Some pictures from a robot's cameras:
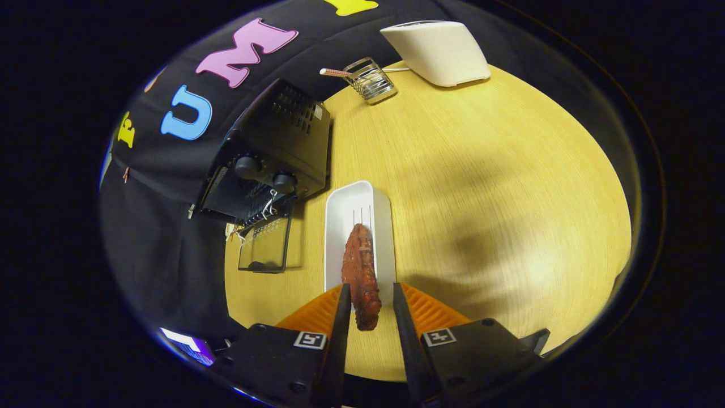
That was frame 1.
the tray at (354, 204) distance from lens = 25.5 cm
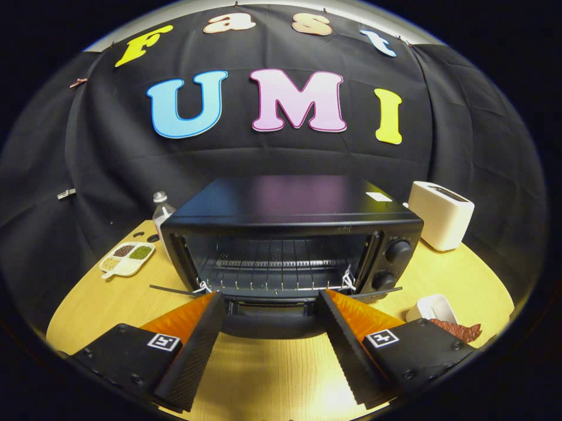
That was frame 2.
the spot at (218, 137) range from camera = 63.0 cm
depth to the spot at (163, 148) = 60.2 cm
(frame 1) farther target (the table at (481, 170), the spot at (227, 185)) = the spot at (227, 185)
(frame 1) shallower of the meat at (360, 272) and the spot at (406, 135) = the meat at (360, 272)
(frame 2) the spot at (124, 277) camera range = 31.0 cm
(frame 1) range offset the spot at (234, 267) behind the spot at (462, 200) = 33.6 cm
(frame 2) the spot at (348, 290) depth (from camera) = 26.3 cm
